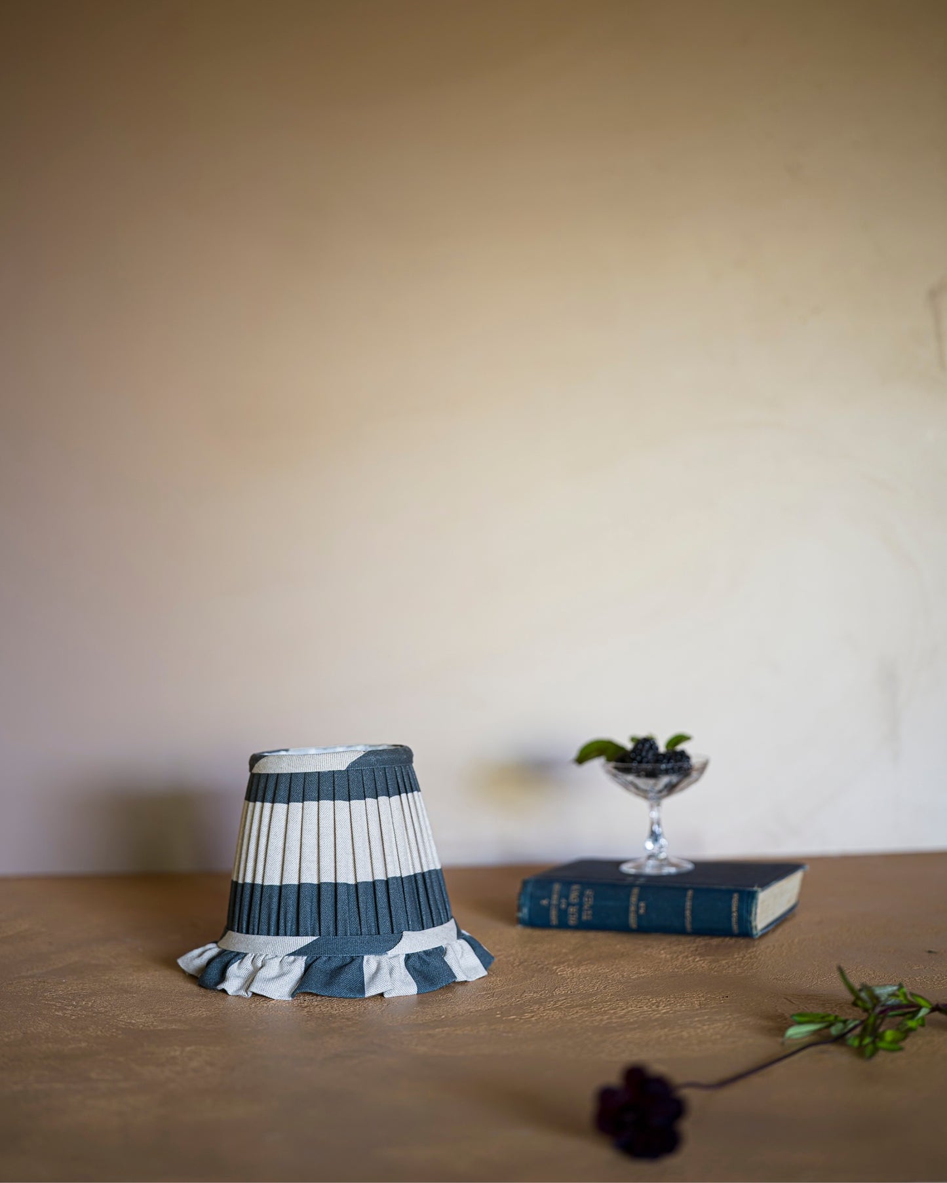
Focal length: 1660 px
Of the pleated lampshade @ <336, 883> and the flower stem @ <765, 1064>, the one farther from the camera is the pleated lampshade.
In the comparison between pixel <776, 546> and the hardcover book @ <663, 897>, the closer to the camera is the hardcover book @ <663, 897>.
The range from the camera to pixel <565, 308> is 157 centimetres.
Looking through the camera, pixel <876, 792> is about 153 centimetres away.
From where the picture was taken, pixel <280, 325> is about 158 centimetres away.
